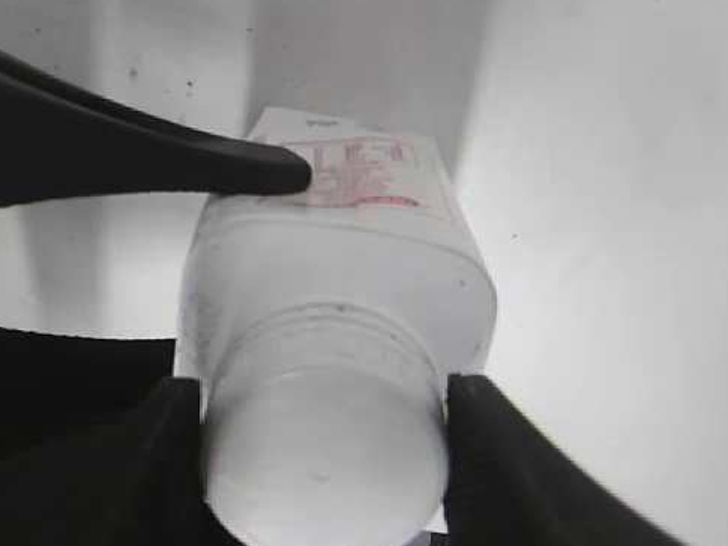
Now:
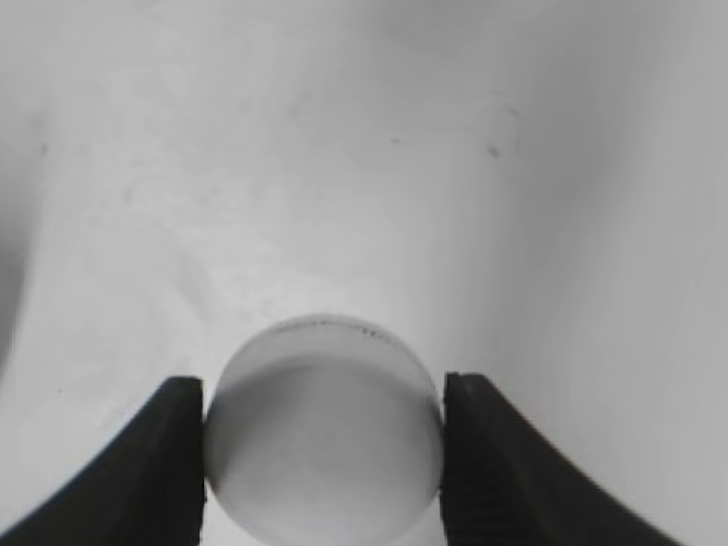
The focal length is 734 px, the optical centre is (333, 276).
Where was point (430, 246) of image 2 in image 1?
out of view
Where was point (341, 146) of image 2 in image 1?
out of view
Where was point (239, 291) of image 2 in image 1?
out of view
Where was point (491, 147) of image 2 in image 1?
out of view
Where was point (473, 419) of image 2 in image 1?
on the gripper
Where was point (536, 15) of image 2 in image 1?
out of view
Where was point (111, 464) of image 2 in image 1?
on the gripper
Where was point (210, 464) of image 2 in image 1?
on the gripper
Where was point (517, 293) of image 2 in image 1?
out of view
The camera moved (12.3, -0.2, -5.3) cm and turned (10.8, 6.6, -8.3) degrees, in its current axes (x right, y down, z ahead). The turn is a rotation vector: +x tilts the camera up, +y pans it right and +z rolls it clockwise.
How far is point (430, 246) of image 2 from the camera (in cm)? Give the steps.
Match in image 1: out of view, so can't triangulate
Depth ≈ 26.6 cm
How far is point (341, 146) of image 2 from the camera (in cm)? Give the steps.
Match in image 1: out of view, so can't triangulate
Depth ≈ 25.8 cm
